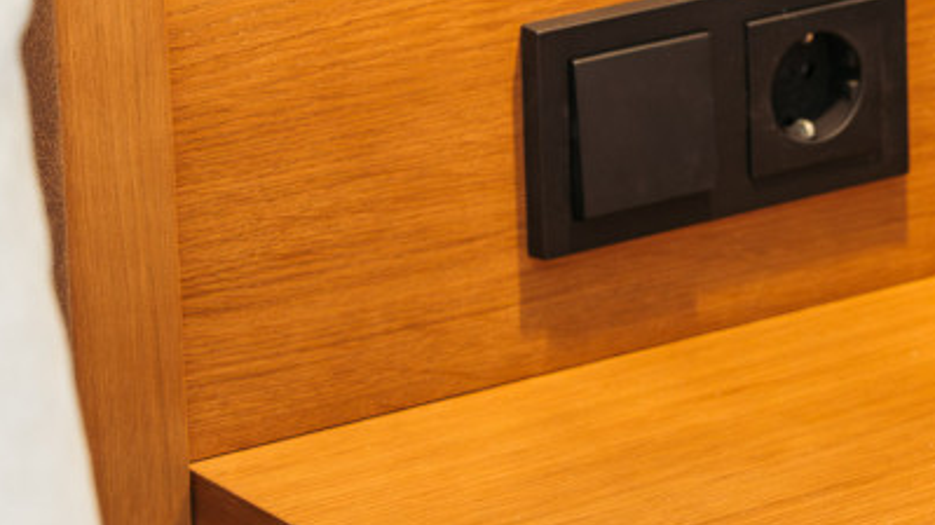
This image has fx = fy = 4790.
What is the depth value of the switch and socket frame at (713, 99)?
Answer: 1725 millimeters
